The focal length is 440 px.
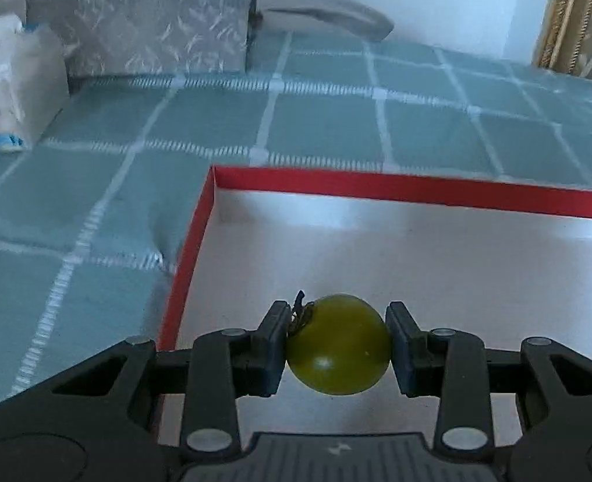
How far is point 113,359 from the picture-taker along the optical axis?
87mm

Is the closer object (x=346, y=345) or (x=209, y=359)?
(x=209, y=359)

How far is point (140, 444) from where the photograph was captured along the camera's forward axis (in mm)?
61

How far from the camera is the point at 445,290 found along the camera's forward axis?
0.208 m

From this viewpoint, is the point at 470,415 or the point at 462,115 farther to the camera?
the point at 462,115

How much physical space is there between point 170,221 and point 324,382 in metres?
0.145

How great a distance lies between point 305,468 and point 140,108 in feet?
1.060

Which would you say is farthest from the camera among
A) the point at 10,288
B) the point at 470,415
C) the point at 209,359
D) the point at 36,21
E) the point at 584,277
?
the point at 36,21

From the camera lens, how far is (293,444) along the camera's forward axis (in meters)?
0.064

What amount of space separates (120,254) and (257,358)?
144 mm

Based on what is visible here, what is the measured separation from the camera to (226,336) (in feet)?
0.323

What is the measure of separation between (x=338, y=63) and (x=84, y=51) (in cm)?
24.7

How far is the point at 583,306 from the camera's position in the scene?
0.201 m

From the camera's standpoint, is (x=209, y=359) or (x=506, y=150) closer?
(x=209, y=359)

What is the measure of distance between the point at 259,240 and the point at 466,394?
165 mm

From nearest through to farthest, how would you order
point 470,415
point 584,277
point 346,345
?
point 470,415
point 346,345
point 584,277

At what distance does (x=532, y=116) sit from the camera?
370 mm

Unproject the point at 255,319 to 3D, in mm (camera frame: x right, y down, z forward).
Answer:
(-18, 35, 191)

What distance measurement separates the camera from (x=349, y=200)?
0.230m

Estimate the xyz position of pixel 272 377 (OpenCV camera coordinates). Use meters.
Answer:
(-0.006, 0.032, 0.098)

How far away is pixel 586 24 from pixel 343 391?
2.174ft

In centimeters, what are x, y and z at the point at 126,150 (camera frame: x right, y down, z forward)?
(-11.8, -6.0, 28.1)

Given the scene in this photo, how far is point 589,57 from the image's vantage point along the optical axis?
0.528 m
